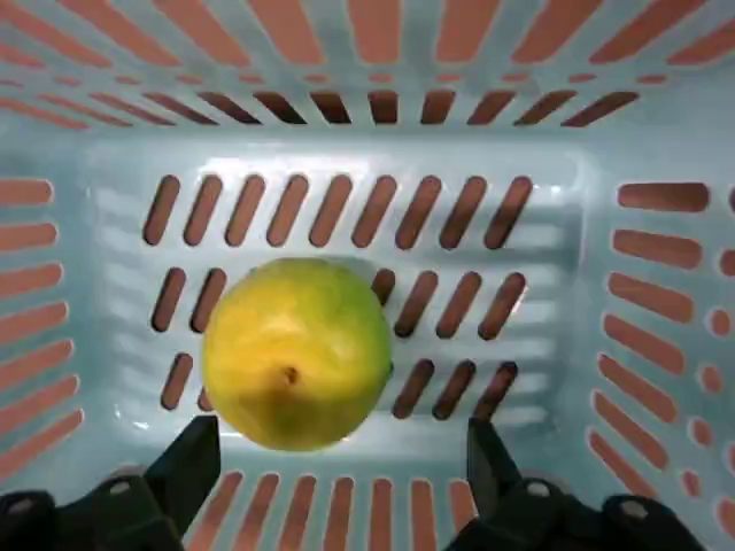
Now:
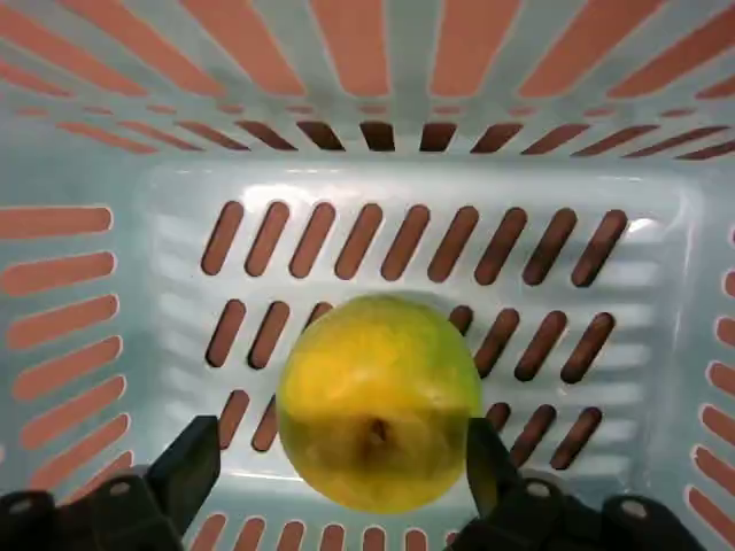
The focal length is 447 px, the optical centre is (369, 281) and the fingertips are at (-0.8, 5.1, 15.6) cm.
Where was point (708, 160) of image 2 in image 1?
[590, 126]
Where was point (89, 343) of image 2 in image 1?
[33, 307]
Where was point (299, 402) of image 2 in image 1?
[223, 357]
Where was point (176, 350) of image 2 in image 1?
[121, 316]
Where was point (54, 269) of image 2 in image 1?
out of view
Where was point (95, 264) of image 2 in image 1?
[37, 234]
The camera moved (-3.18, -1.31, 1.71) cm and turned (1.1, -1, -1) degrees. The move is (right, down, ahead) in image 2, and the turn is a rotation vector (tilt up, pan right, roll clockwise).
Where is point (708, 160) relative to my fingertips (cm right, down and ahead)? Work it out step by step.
Same point in image 1: (590, 126)
Lens distortion: small
Without the rotation = (590, 126) rotated by (-1.1, 1, 1) degrees = (601, 138)
Disparity in x = 601 − 708 = -107 px
Pixels from centre = 601 − 369 = 232 px
Depth = (focal length × move right − pixels from centre × move ahead) ÷ disparity = (447 × (-3.18) − 232 × 1.71) ÷ (-107) = (-1421.46 − 396.72) ÷ (-107) = -1818.18 ÷ (-107) = 17.0 cm
Right of the camera = (x − centre x) × depth ÷ focal length = (708 − 369) × 17.0 ÷ 447 = 12.9 cm
Down from the camera = (y − centre y) × depth ÷ focal length = (160 − 281) × 17.0 ÷ 447 = -4.6 cm
Offset = (right, down, depth) − fingertips = (12.9, -4.6, 17.0) − (-0.8, 5.1, 15.6) = (13.7, -9.7, 1.4) cm
Would the fingertips close on that exact spot? no
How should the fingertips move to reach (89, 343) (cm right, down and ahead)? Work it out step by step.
Same point in image 1: (33, 307)
Lens distortion: small
Without the rotation = (33, 307) rotated by (-1.1, 1, 1) degrees = (44, 309)
Disparity in x = 44 − 89 = -45 px
Pixels from centre = 44 − 369 = -325 px
Depth = (focal length × move right − pixels from centre × move ahead) ÷ disparity = (447 × (-3.18) − (-325) × 1.71) ÷ (-45) = (-1421.46 − (-555.75)) ÷ (-45) = -865.71 ÷ (-45) = 19.2 cm
Right of the camera ≈ -12.2 cm
Down from the camera ≈ 2.7 cm
Offset = (right, down, depth) − fingertips = (-12.2, 2.7, 19.2) − (-0.8, 5.1, 15.6) = (-11.4, -2.4, 3.6) cm
Would the fingertips close on that exact spot? no
